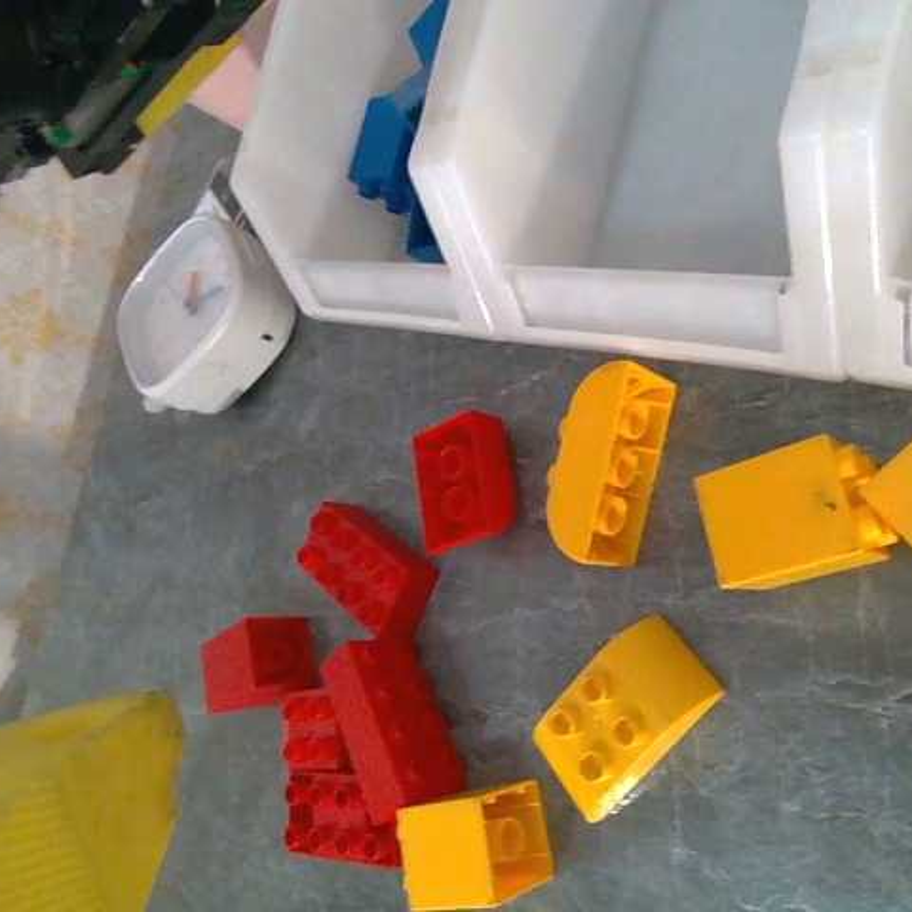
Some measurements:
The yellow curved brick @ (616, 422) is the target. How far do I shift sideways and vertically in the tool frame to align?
18 mm right; 20 mm down

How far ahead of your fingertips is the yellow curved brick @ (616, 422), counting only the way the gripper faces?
approx. 141 mm

